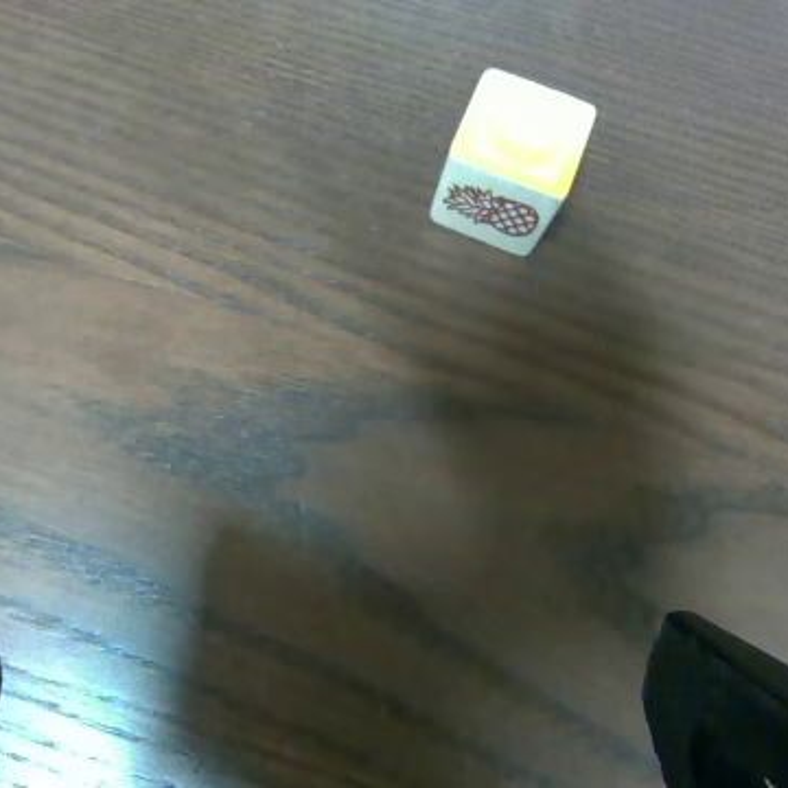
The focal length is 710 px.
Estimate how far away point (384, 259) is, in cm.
19.4
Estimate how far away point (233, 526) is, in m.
0.17
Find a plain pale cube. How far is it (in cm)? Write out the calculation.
Location: (526, 123)
Opposite edges: (482, 239), (541, 86)
Size in pixels = √((541 − 482)² + (239 − 86)²) = 164 px
True size ≈ 4.0 cm
Distance = focal length × true size / size in pixels = 710 × 4.0 / 164 = 17.3 cm
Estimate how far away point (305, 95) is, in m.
0.21
